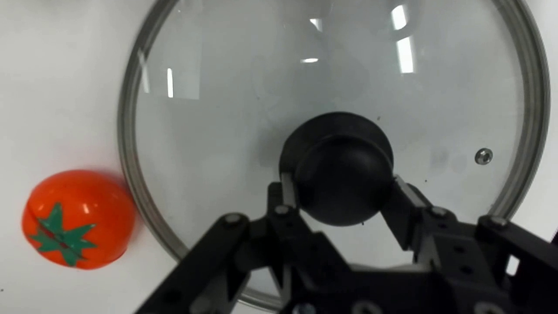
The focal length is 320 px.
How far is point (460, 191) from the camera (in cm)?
22.9
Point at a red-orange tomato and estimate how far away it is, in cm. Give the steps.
Position in the image: (80, 212)
Opposite edges: (63, 264), (94, 172)
Size in the image = sqrt((94 - 63)^2 + (264 - 172)^2) = 97 px
Actual size ≈ 5.5 cm
Depth = focal length * actual size / size in the image = 320 * 5.5 / 97 = 18.1 cm
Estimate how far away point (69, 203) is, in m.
0.17
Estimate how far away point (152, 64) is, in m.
0.19
